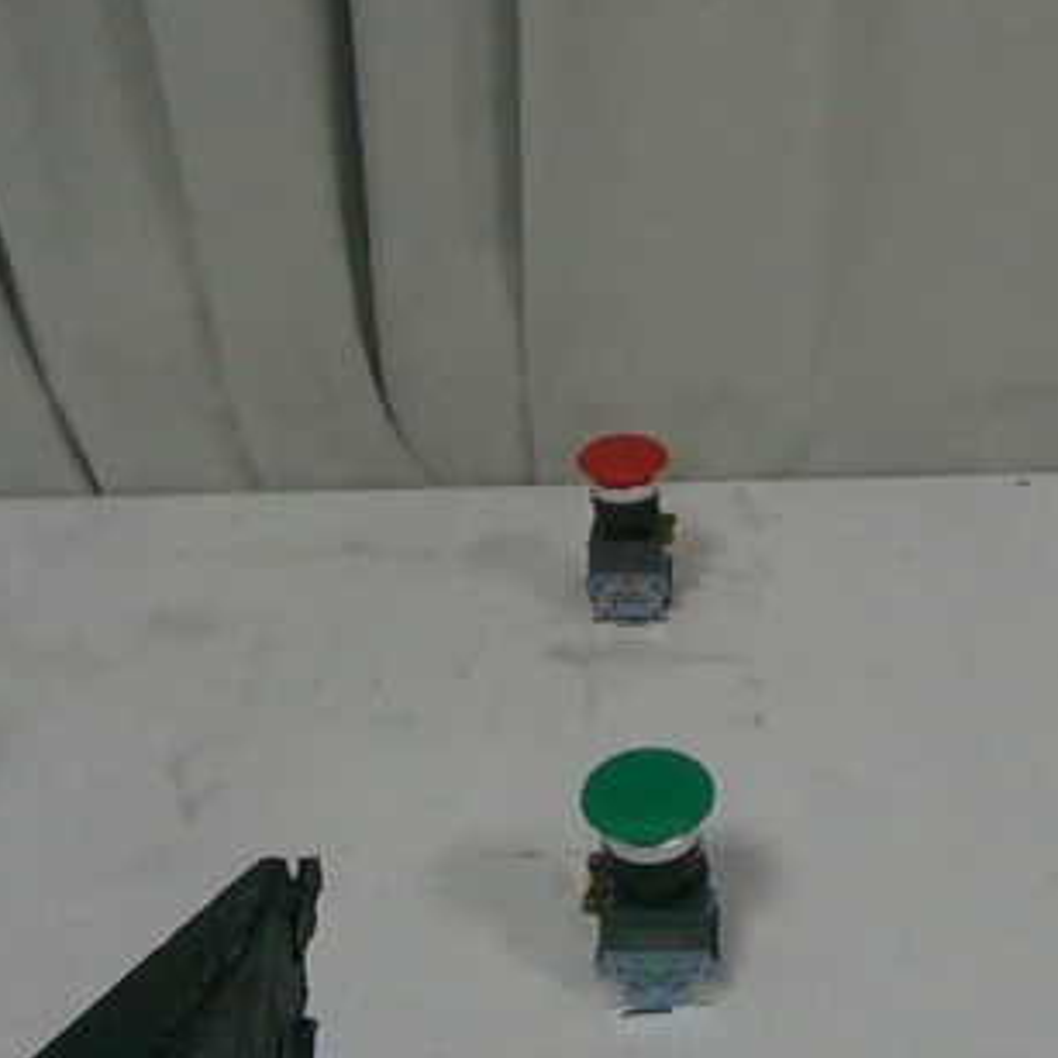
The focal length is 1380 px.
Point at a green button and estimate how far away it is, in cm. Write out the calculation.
Position in the image: (649, 797)
Opposite edges: (580, 797), (711, 797)
Span in pixels = 711 - 580 = 131 px
True span ~ 3.7 cm
Depth = focal length * true span / span in pixels = 1380 * 3.7 / 131 = 39.0 cm
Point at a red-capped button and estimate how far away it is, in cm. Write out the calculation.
Position in the image: (618, 463)
Opposite edges: (580, 461), (666, 461)
Span in pixels = 666 - 580 = 86 px
True span ~ 3.6 cm
Depth = focal length * true span / span in pixels = 1380 * 3.6 / 86 = 57.8 cm
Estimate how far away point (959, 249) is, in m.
0.621
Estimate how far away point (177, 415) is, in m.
0.673
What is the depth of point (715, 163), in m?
0.593
